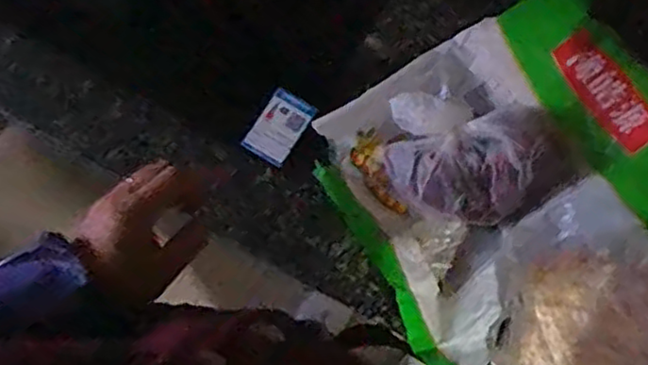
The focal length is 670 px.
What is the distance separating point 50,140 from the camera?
725mm

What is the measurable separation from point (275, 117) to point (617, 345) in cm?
36.8

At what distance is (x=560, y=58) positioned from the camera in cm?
56.8

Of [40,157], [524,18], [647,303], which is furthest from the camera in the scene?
[40,157]

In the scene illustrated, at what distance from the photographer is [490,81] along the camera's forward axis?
600mm

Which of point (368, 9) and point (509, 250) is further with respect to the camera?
point (368, 9)

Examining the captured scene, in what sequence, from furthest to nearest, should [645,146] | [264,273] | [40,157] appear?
[40,157], [264,273], [645,146]

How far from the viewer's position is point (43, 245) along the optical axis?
0.48 m

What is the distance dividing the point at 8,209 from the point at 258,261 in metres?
0.27

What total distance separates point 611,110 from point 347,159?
0.805 ft

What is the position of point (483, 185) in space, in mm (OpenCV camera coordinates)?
(136, 3, 553)

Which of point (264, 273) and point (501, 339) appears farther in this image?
point (264, 273)

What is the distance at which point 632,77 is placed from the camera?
538mm

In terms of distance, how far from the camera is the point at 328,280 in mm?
631

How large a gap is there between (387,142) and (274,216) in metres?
0.13

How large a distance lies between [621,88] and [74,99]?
0.52 meters

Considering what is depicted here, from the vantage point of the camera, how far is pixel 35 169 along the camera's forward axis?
2.443 feet

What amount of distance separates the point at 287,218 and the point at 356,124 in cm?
11.0

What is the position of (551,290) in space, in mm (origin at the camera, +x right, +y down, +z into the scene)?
(177, 84, 498)

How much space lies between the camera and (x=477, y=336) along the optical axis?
562 mm

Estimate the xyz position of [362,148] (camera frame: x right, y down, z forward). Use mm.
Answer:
(39, -32, 628)

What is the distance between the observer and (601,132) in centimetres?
55.2

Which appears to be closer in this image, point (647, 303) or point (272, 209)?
point (647, 303)
